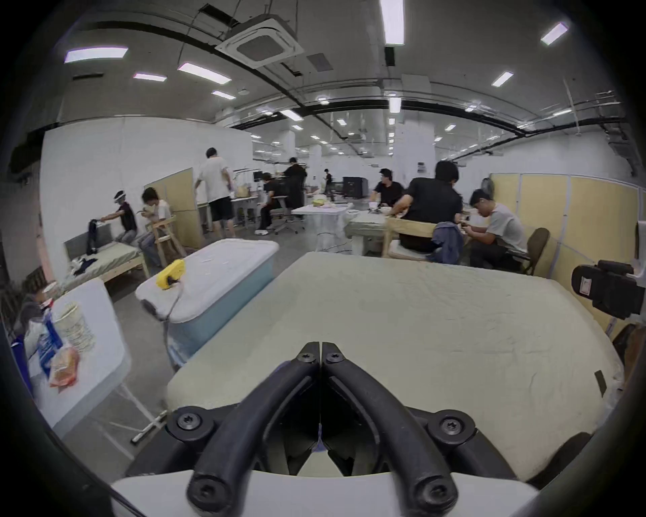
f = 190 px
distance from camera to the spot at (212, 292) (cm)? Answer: ~52.5 cm.
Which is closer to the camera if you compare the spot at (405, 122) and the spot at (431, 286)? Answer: The spot at (431, 286).
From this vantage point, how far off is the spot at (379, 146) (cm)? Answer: ~628.2 cm.
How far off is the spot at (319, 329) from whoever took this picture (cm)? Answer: ~60.0 cm.
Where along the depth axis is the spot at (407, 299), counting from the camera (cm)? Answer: ~73.3 cm.
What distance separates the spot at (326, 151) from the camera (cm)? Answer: ~695.2 cm.
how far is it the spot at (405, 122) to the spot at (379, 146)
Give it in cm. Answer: ~151.3 cm.
